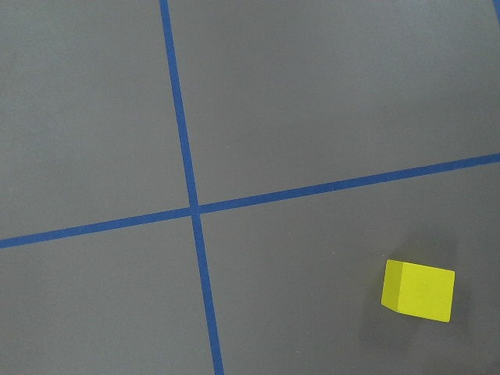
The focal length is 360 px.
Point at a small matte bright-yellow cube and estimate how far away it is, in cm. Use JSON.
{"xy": [417, 289], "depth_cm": 35.4}
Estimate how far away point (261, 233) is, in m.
0.413
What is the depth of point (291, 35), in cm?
44.0
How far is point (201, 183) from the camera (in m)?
0.422
